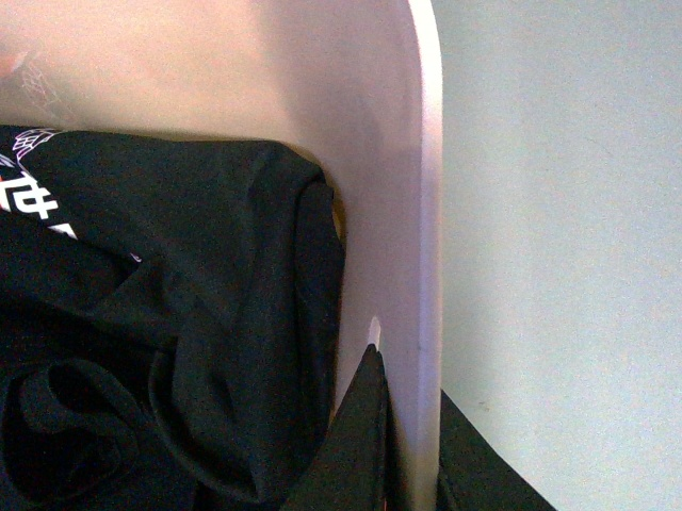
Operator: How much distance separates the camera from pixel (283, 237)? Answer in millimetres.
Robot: 191 mm or so.
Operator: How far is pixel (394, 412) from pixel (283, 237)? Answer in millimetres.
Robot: Just about 123 mm.
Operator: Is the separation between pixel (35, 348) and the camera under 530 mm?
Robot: yes
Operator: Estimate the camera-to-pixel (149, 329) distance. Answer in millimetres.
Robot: About 223 mm from the camera.
